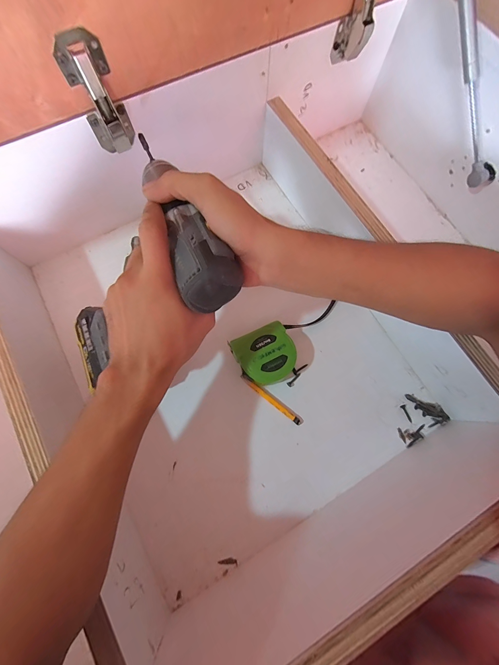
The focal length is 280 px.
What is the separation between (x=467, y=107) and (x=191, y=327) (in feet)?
1.461

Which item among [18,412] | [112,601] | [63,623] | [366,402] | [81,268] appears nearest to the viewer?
[63,623]

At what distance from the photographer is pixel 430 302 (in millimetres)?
250

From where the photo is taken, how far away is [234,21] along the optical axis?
11.42 inches

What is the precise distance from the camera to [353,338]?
1.323 feet

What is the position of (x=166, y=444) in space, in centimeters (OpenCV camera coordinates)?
(-10.6, 14.3, 35.9)

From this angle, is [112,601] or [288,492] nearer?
[112,601]

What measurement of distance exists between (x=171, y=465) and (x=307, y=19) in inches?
21.68

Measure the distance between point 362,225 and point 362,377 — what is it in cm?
20.0

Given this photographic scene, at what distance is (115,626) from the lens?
233mm

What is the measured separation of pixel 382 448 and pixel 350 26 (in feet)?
1.752

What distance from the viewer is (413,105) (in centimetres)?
41.7

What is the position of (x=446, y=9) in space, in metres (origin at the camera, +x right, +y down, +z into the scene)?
(0.227, -0.373, 0.325)

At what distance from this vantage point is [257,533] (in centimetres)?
33.5

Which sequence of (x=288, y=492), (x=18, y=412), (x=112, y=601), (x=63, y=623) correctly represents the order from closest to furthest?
(x=63, y=623) < (x=112, y=601) < (x=18, y=412) < (x=288, y=492)

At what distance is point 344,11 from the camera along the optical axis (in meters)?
0.334

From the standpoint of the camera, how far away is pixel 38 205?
0.362m

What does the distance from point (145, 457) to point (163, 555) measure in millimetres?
111

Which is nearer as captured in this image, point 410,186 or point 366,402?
point 366,402

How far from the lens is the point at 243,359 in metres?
0.351

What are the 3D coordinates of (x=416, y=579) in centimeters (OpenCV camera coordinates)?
(11.4, 16.9, 19.3)
